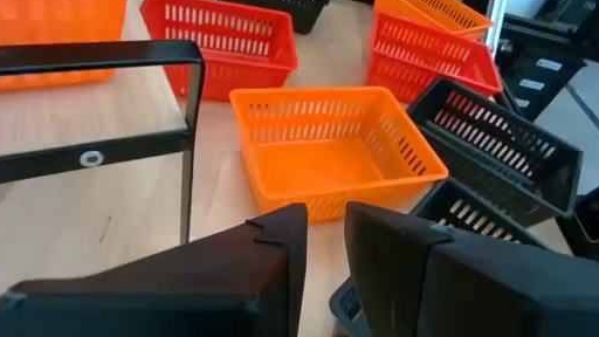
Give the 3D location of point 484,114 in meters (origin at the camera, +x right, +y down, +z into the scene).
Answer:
(0.202, -0.060, 0.416)

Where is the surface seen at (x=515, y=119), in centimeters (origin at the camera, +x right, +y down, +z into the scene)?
(22.8, -5.1, 40.2)

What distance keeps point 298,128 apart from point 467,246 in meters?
0.31

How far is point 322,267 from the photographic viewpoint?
0.972ft

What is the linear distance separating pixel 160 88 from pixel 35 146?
52 millimetres

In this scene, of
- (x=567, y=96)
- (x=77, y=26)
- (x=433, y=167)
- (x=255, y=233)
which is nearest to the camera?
(x=255, y=233)

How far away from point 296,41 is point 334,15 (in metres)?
0.12

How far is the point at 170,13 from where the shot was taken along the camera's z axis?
395 mm

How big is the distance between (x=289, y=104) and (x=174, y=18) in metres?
0.17

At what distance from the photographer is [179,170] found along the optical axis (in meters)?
0.32

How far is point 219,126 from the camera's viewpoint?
37.2cm

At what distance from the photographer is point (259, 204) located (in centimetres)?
29.8

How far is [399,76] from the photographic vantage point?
44.7cm

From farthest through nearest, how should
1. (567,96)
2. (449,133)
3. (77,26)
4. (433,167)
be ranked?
(567,96) → (449,133) → (433,167) → (77,26)

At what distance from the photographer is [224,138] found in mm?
363

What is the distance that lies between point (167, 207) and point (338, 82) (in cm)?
27.0

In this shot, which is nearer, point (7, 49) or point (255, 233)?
point (255, 233)

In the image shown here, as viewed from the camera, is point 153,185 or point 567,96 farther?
point 567,96

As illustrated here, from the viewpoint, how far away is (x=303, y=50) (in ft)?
1.65

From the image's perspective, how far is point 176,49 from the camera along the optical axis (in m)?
0.12

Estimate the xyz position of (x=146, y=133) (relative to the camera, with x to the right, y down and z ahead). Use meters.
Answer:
(-0.057, -0.013, 0.138)

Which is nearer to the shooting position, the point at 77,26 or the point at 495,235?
the point at 77,26

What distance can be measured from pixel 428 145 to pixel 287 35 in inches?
7.78
